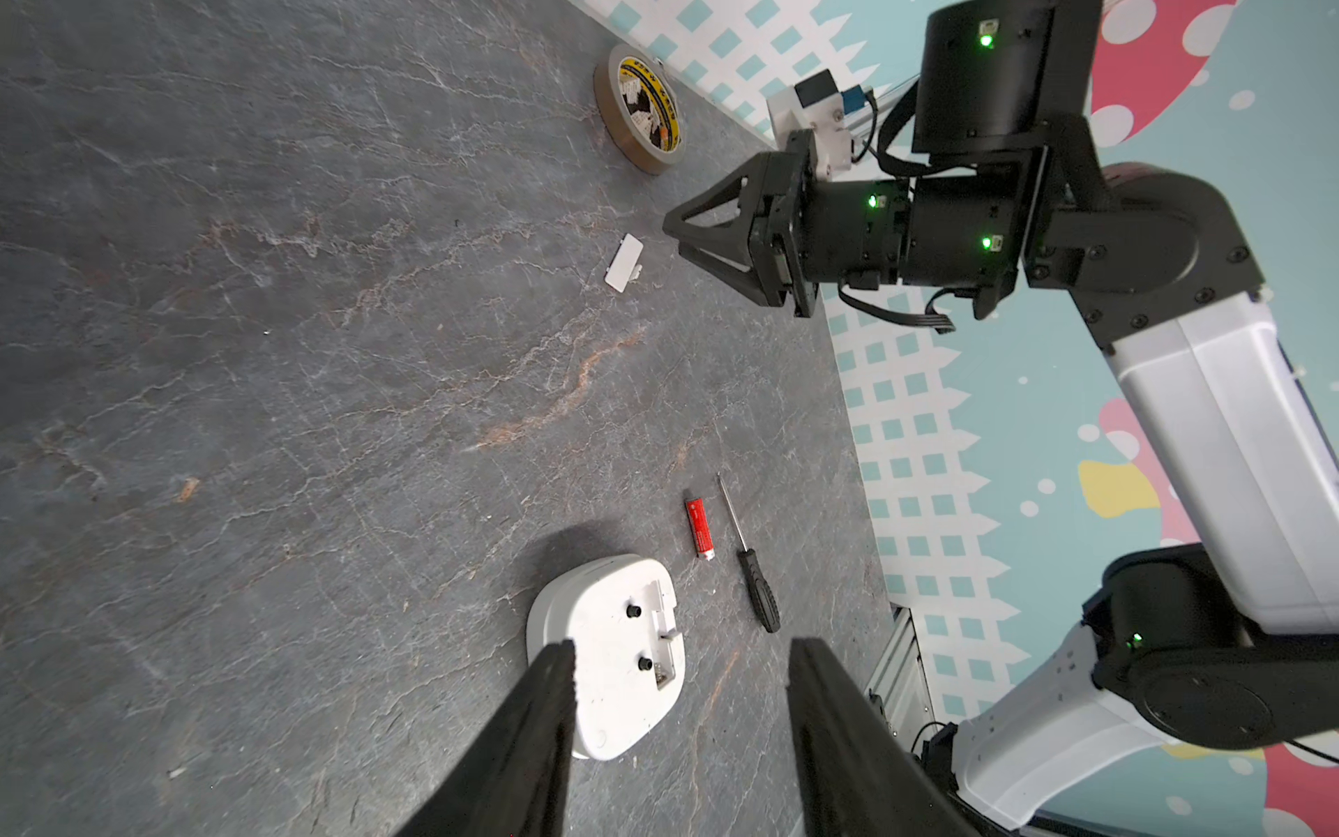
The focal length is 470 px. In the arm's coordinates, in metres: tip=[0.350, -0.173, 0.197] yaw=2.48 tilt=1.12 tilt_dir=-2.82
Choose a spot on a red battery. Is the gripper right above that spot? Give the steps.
Red battery: at (694, 503)
Where the gripper would land: (362, 636)
Gap right in the image ≈ 0.220 m
Gap up in the image ≈ 0.084 m
Image right, in the arm's axes = (cos(yaw), sin(yaw)) = (cos(2.48), sin(2.48)) = (-0.789, 0.614)
Image up, in the arm's axes = (-sin(yaw), cos(yaw)) = (-0.614, -0.789)
Move = gap right * image right + gap up * image up = 0.220 * (-0.789, 0.614) + 0.084 * (-0.614, -0.789) = (-0.225, 0.069) m
Goal = tip + move = (0.350, -0.173) + (-0.225, 0.069) = (0.125, -0.104) m
Distance to move = sqrt((-0.225)^2 + 0.069^2) = 0.235 m
Lined up (within 0.02 m)? 0.235 >= 0.02, so no
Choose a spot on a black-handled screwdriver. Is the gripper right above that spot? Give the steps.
Black-handled screwdriver: at (760, 591)
Where the gripper would land: (362, 636)
Gap right in the image ≈ 0.315 m
Gap up in the image ≈ 0.022 m
Image right, in the arm's axes = (cos(yaw), sin(yaw)) = (cos(2.48), sin(2.48)) = (-0.789, 0.614)
Image up, in the arm's axes = (-sin(yaw), cos(yaw)) = (-0.614, -0.789)
Move = gap right * image right + gap up * image up = 0.315 * (-0.789, 0.614) + 0.022 * (-0.614, -0.789) = (-0.262, 0.176) m
Goal = tip + move = (0.350, -0.173) + (-0.262, 0.176) = (0.088, 0.003) m
Distance to move = sqrt((-0.262)^2 + 0.176^2) = 0.316 m
Lined up (within 0.02 m)? 0.316 >= 0.02, so no
